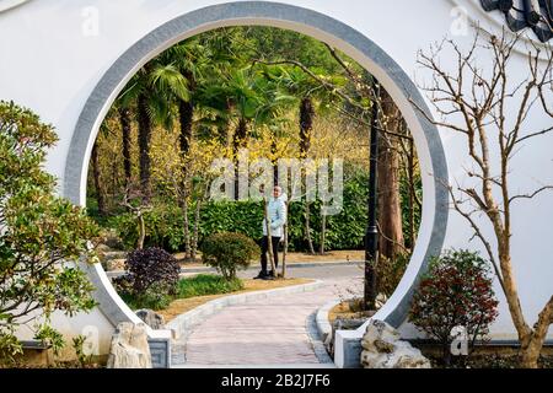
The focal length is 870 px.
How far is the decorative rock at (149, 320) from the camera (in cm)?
862.5
